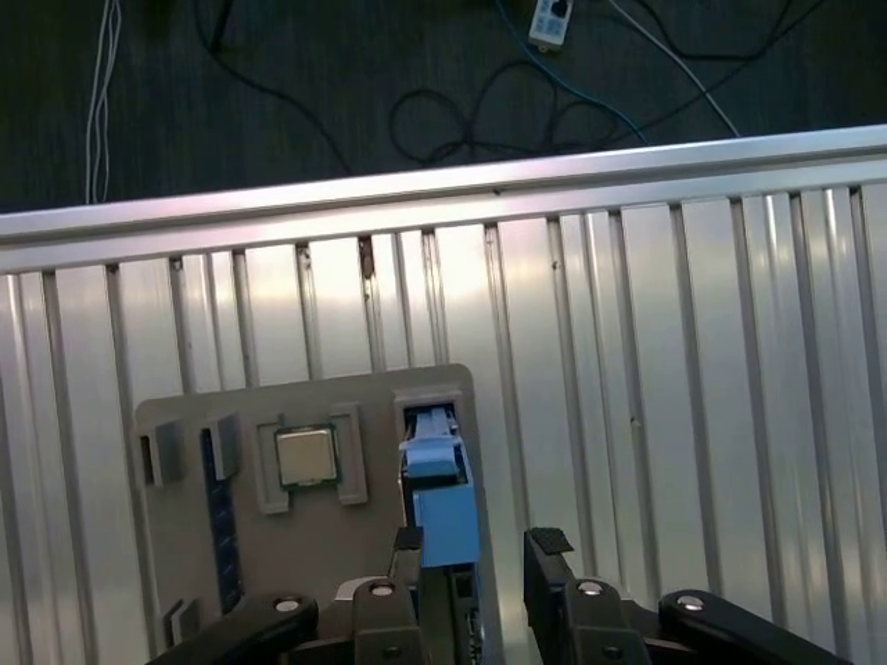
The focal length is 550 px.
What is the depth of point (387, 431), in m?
0.336
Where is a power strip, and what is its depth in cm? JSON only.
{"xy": [556, 21], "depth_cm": 118.0}
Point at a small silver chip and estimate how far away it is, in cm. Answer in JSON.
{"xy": [306, 450], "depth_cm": 32.4}
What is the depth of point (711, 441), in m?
0.351
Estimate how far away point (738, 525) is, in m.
0.351
